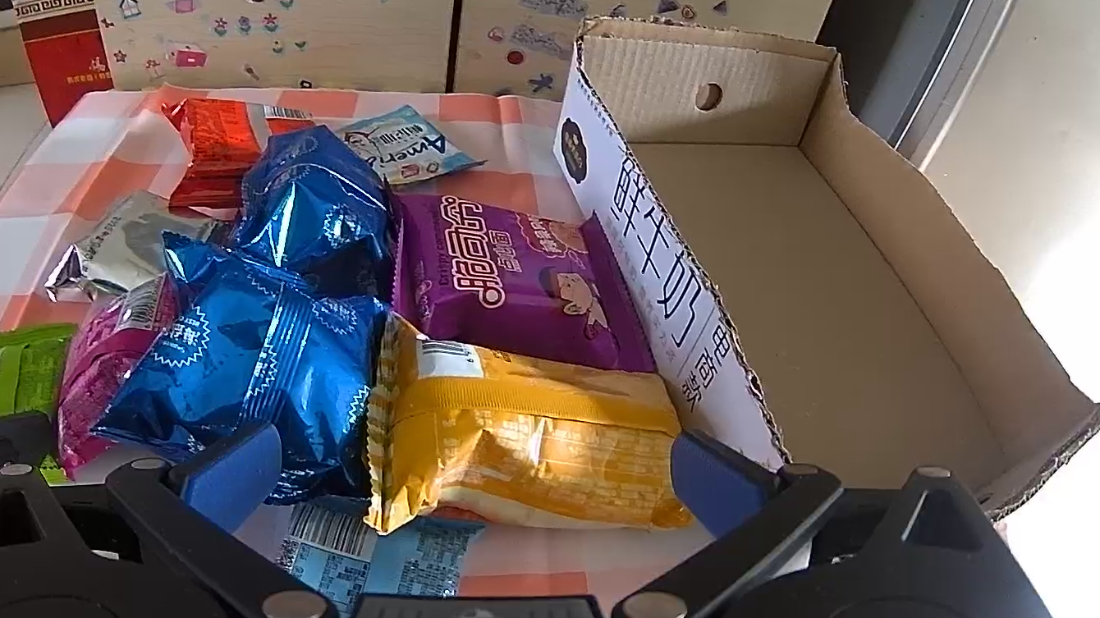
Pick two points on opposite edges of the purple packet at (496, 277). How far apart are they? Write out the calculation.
Actual span ≈ 10.4 cm
Edge pixels: (398, 263), (631, 298)
Span in the image = √((631 − 398)² + (298 − 263)²) = 236 px
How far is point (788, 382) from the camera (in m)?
0.253
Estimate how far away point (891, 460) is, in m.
0.226
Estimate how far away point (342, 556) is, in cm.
17.9
